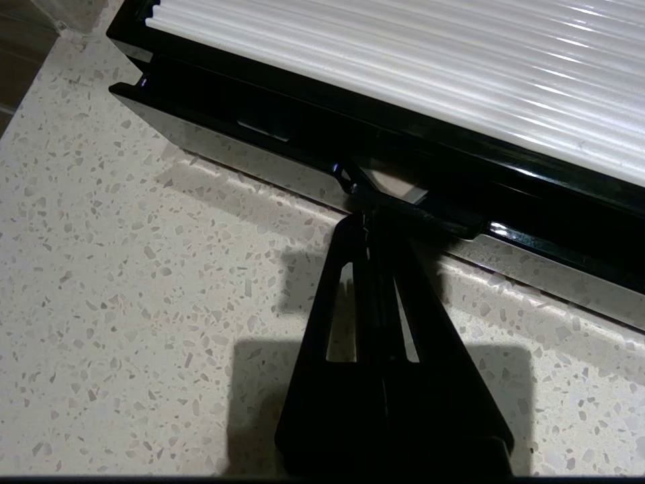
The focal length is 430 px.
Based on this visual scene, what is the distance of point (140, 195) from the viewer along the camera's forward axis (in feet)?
0.659

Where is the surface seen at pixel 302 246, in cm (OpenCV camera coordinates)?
(-0.8, 0.2, 18.3)

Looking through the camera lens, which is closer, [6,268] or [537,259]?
[537,259]

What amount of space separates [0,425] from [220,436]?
99 mm

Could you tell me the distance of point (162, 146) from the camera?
0.670 feet

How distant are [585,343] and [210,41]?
167 millimetres

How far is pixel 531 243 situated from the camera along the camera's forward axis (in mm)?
116

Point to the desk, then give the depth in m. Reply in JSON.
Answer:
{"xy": [72, 283], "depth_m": 0.197}

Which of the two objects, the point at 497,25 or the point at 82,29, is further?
the point at 82,29

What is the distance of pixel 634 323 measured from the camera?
139 mm

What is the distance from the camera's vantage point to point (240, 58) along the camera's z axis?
0.421ft

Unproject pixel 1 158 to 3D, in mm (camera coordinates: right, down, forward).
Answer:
(-158, -41, 217)

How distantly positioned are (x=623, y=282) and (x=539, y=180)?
36 mm

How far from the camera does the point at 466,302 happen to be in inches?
6.63

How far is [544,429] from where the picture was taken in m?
0.155

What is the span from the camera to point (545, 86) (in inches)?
4.39

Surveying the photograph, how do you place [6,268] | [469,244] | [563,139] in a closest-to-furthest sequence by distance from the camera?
[563,139]
[469,244]
[6,268]
